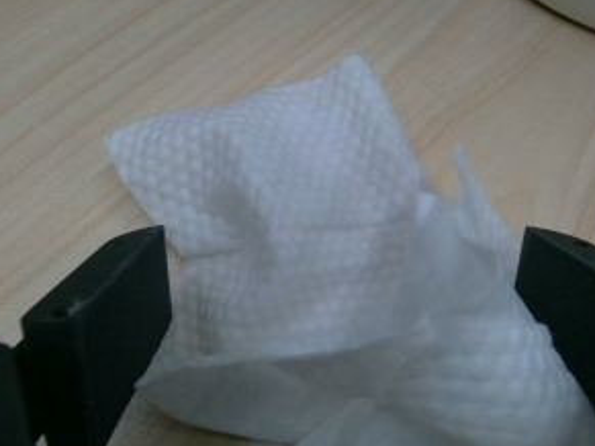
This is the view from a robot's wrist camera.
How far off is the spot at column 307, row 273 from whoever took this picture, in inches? Approximately 3.6 in.
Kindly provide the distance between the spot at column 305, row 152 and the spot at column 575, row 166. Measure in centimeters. About 7.8 cm apart.
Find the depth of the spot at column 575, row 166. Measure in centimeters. Estimated at 12.4 cm.
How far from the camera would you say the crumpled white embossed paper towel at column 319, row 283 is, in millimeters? Around 91 mm.
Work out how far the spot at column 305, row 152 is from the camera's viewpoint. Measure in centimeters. Looks like 11.0 cm.
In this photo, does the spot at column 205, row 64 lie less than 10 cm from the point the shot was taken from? No.
